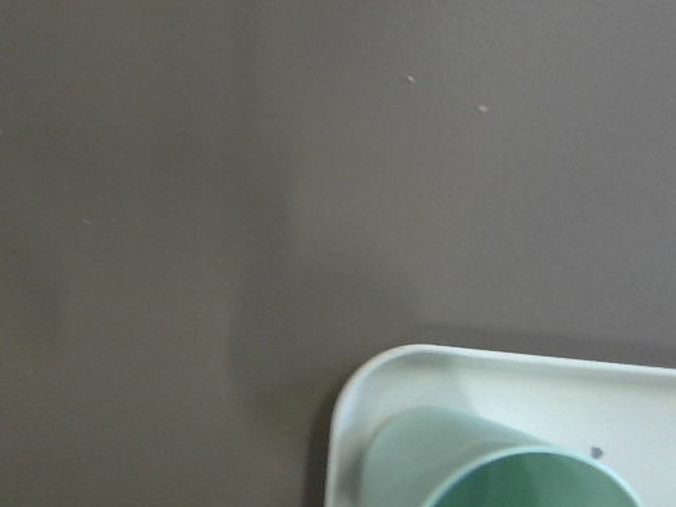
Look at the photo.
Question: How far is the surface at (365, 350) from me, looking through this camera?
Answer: That's 10.1 in.

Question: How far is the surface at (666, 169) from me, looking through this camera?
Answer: That's 11.0 in.

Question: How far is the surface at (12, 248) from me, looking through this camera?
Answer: That's 9.1 in.

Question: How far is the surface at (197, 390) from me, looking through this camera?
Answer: That's 9.6 in.

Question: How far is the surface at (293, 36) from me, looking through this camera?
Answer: That's 9.8 in.

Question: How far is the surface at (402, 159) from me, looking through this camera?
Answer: That's 10.2 in.

